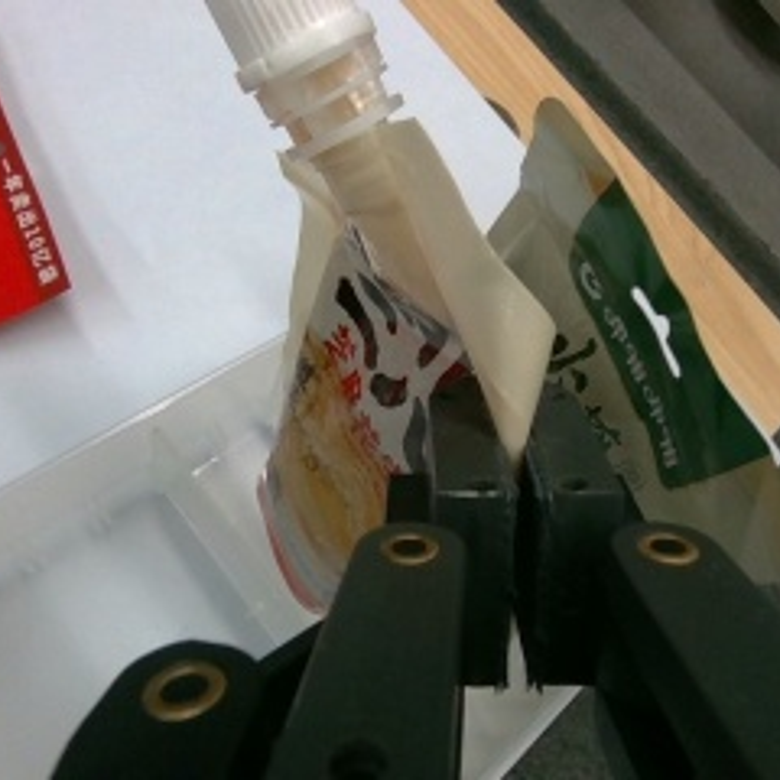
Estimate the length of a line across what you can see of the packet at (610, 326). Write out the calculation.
Actual size ≈ 12.5 cm
Endpoints: (524, 179), (759, 580)
Size in pixels = √((759 - 524)² + (580 - 179)²) = 465 px
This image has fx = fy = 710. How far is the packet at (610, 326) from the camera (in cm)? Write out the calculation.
Distance from the camera = focal length · actual size / size in pixels = 710 · 12.5 / 465 = 19.1 cm
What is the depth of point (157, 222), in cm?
31.0
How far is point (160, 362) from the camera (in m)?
0.287
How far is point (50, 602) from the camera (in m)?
0.242
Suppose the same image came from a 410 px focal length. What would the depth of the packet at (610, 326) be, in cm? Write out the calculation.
Distance from the camera = focal length · actual size / size in pixels = 410 · 12.5 / 465 = 11.0 cm
